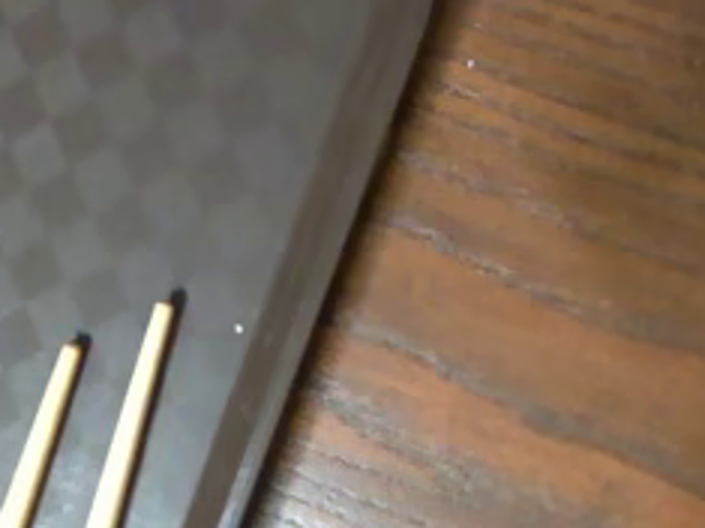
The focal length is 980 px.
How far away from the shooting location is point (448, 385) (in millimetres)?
217

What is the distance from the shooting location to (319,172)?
221 mm

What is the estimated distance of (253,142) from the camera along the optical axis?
223 mm

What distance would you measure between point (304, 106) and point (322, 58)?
0.44 inches

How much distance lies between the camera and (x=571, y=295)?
21.3cm

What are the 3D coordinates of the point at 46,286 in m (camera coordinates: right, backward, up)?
(-0.074, -0.231, -0.006)

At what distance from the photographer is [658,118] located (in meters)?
0.21

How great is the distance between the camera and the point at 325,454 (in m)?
0.22

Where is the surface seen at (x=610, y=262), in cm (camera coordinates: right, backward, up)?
(5.4, -21.2, 0.0)

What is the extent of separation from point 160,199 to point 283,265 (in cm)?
3.3

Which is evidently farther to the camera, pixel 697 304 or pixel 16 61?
pixel 16 61

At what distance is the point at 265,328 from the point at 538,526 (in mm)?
75

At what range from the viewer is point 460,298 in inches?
8.53

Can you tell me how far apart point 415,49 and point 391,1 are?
12 mm

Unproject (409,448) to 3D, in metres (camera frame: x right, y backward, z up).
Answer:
(0.013, -0.218, -0.042)

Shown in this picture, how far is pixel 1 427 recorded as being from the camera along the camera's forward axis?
23.2 centimetres

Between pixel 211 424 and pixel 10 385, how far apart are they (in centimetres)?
5.2

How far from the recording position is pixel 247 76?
0.734ft

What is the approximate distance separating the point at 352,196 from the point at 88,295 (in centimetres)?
6.7
